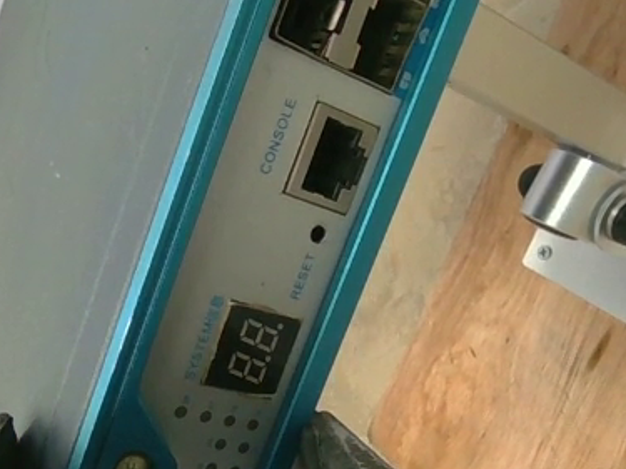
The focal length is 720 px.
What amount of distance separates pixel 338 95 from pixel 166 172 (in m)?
0.031

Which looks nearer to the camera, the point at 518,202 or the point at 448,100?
the point at 518,202

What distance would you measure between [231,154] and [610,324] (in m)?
0.335

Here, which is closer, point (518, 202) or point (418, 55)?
point (418, 55)

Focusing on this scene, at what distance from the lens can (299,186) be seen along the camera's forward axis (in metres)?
0.120

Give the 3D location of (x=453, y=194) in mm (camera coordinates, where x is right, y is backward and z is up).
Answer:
(93, -515, 26)

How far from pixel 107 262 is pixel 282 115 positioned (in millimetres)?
39

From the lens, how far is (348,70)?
0.392ft

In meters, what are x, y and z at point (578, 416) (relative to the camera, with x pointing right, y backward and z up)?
(0.141, -0.401, -0.099)

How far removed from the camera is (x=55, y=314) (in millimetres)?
139

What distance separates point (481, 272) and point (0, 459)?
393mm

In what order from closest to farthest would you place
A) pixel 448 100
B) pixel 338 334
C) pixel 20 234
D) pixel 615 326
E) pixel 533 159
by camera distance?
pixel 338 334 → pixel 20 234 → pixel 615 326 → pixel 533 159 → pixel 448 100

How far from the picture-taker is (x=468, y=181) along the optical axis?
1.656ft

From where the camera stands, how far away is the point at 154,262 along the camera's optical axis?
0.357 ft

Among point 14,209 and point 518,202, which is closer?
point 14,209

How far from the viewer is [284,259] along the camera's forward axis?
12.3cm

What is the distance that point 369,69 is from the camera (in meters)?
0.122

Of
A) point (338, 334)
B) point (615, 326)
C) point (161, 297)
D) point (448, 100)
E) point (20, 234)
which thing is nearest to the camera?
point (161, 297)

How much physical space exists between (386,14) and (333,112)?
0.058 feet

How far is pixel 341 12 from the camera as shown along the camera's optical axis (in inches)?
4.57

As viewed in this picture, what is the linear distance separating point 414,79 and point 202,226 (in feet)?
0.143

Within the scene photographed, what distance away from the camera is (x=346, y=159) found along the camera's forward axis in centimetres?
12.4

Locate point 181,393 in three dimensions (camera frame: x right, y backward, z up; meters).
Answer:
(-0.023, -0.118, -0.027)
